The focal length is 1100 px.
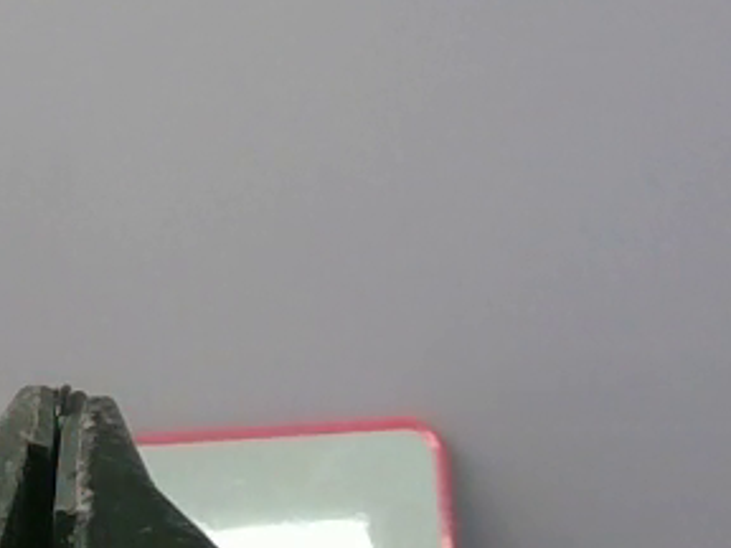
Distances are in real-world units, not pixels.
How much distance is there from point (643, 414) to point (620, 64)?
228 millimetres

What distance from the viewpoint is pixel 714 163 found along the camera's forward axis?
0.661m

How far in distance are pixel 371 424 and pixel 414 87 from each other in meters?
0.234

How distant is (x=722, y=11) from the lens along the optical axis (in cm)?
62.1

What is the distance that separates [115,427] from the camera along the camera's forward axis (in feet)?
0.405

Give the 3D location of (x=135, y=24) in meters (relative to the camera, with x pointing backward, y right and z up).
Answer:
(-0.625, -0.132, 0.145)

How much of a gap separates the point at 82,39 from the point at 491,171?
0.249m

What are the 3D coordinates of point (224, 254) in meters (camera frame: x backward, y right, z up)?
(-0.696, -0.090, 0.012)

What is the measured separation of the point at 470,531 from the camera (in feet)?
2.586

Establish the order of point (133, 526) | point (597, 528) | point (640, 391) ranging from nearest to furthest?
point (133, 526) < point (640, 391) < point (597, 528)

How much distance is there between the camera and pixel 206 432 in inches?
29.95

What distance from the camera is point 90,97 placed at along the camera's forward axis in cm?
64.6

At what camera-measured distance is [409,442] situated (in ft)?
2.457

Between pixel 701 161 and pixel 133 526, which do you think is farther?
pixel 701 161

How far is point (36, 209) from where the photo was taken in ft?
2.241

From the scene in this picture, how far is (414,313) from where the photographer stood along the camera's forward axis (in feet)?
2.336

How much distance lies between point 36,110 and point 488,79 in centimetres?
26.4

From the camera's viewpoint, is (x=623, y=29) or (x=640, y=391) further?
(x=640, y=391)

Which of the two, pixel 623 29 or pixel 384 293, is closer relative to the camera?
pixel 623 29

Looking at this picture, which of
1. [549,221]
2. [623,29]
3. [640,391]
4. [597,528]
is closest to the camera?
[623,29]

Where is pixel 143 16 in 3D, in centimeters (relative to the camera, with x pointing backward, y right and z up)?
(-62.2, -12.7, 14.8)

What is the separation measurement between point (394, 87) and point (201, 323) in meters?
0.199

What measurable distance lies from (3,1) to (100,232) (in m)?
0.157
